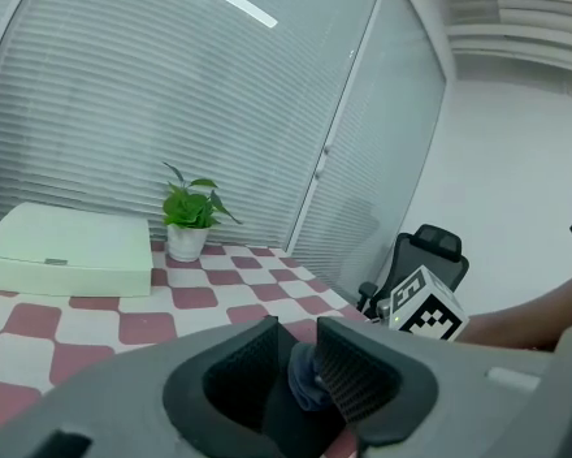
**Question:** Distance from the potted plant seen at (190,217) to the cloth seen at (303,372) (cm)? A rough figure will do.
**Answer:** 38 centimeters

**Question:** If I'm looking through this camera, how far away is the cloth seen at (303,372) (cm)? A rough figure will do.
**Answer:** 22 centimeters

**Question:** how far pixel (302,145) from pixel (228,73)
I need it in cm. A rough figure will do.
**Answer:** 35 centimeters

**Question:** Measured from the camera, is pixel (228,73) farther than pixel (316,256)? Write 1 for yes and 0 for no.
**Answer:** 0

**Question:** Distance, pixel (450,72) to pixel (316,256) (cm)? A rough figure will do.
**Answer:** 210 centimeters

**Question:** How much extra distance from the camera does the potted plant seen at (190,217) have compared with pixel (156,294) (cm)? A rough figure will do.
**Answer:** 11 centimeters

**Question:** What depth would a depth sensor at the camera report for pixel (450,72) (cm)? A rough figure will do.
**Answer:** 115 centimeters

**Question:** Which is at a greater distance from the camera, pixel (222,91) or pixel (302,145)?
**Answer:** pixel (302,145)

